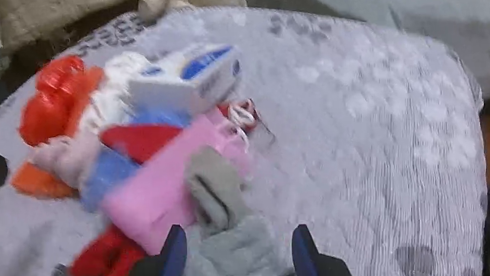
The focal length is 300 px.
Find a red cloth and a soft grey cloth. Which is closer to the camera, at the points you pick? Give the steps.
Red cloth: at (139, 143), depth ≈ 16.1 cm
Soft grey cloth: at (214, 183), depth ≈ 13.4 cm
Comparison: 13.4 < 16.1
Closer: soft grey cloth
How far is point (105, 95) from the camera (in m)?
0.21
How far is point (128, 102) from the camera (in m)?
0.23
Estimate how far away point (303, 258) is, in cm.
9.4
